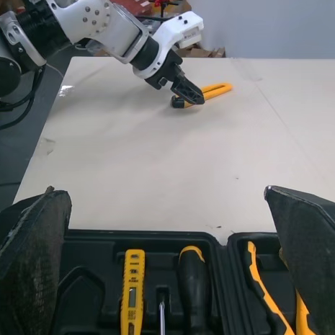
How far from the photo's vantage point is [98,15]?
1.114 ft

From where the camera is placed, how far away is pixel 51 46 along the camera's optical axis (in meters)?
0.344

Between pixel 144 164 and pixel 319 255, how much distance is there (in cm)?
31.1

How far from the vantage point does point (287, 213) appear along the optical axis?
89 millimetres

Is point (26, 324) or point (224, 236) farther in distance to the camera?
point (224, 236)

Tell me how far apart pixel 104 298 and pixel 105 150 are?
213 millimetres

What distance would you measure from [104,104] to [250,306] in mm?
378

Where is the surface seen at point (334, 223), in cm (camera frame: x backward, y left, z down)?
(-6.9, -4.0, 1.3)

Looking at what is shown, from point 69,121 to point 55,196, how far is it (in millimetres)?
384

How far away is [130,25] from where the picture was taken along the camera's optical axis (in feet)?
1.208

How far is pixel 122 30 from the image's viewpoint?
14.46 inches

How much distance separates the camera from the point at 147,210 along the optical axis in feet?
1.047

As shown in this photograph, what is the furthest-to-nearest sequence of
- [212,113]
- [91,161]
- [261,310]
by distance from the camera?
[212,113] → [91,161] → [261,310]

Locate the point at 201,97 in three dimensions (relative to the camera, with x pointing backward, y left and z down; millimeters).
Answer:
(-456, -53, -111)

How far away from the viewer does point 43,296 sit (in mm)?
69

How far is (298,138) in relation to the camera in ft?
1.462

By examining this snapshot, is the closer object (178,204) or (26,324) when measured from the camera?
(26,324)

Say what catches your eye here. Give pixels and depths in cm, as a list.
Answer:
- yellow tester [134,282]: 22.1 cm
- black-handled screwdriver [190,282]: 23.7 cm
